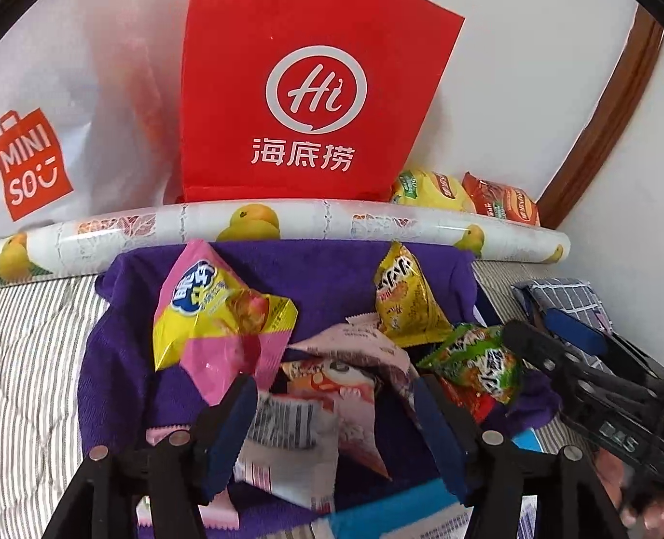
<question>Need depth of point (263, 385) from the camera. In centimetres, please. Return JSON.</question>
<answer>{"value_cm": 16.8}</answer>
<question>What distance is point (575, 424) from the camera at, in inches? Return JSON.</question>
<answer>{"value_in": 3.2}</answer>
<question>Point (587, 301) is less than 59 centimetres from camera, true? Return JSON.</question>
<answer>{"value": true}</answer>
